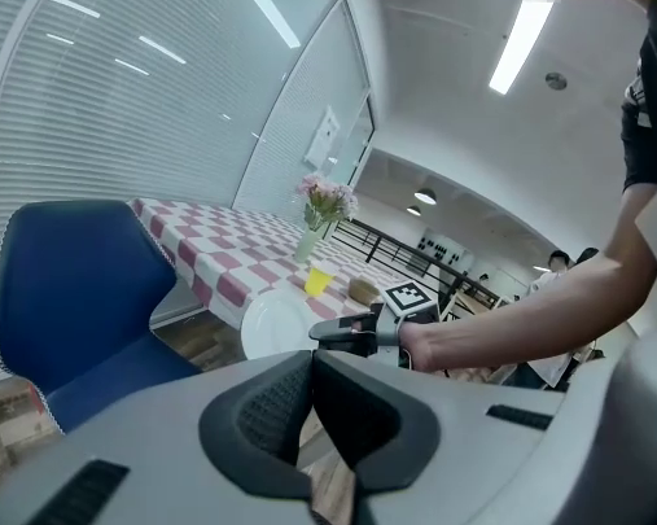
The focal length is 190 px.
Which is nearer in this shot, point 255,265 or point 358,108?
point 255,265

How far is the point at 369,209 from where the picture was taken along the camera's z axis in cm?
495.2

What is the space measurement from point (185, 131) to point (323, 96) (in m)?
1.100

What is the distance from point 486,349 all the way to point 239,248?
0.636 meters

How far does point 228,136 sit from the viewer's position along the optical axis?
2.566ft

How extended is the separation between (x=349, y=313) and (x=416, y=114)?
3.484 meters

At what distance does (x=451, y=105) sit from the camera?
7.735 ft

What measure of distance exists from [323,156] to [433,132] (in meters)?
2.163

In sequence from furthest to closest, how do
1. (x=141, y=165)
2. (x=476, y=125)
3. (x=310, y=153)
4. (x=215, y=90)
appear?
(x=476, y=125) → (x=310, y=153) → (x=215, y=90) → (x=141, y=165)

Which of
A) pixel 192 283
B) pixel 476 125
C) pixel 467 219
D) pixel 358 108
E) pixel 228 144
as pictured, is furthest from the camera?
pixel 467 219

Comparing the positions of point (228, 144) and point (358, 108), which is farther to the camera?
point (358, 108)

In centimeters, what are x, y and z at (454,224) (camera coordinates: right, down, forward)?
(305.0, -88.6, 428.1)

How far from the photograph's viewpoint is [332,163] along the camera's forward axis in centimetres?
191.8

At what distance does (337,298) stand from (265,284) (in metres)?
0.227

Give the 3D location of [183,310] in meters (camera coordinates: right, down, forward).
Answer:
(-0.931, 0.320, 1.061)

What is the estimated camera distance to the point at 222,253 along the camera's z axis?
49.7 centimetres

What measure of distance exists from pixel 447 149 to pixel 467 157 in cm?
32.3

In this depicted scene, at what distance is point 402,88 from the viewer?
251.7 cm

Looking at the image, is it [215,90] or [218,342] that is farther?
[218,342]

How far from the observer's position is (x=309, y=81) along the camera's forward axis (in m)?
0.994

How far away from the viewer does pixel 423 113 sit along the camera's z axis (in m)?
2.510

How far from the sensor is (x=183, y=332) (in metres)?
0.999

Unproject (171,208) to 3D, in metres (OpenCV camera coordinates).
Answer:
(-0.604, -0.208, 0.608)
